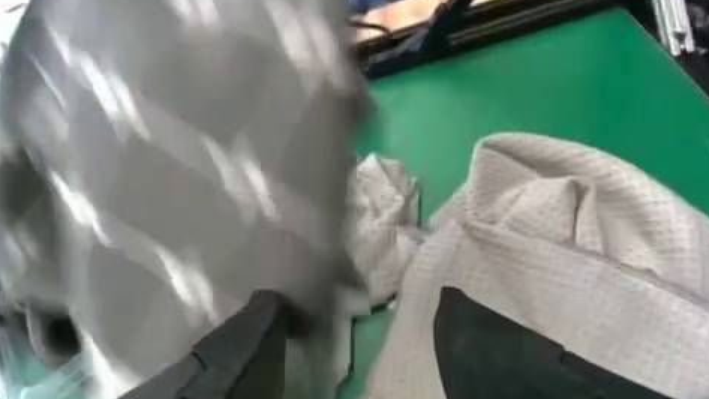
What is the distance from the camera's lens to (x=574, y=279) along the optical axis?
0.335 m

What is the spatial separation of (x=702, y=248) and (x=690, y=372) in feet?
0.319

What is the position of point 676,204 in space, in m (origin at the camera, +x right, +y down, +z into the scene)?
(0.231, 0.004, 0.369)

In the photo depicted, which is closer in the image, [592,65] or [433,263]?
[433,263]

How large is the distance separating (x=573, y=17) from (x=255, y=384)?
644 millimetres

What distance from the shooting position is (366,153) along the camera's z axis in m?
0.546

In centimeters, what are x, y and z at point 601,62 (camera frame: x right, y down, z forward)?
(25.8, -14.3, 53.9)

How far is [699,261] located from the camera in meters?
0.344

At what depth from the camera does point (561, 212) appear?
36.7cm

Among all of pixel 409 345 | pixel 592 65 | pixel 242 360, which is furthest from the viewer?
pixel 592 65

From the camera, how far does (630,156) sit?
445 millimetres

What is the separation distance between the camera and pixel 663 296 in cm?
31.6

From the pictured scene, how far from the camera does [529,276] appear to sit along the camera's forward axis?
35.0 cm

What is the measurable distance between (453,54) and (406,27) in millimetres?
73

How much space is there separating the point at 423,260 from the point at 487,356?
299 mm

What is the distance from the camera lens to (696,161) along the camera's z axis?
1.388 ft

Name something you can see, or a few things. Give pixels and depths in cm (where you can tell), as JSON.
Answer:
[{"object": "checked cloth", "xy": [174, 165]}, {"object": "waffle towel", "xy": [594, 300], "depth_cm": 32.3}]

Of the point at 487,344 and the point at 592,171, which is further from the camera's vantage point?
the point at 592,171
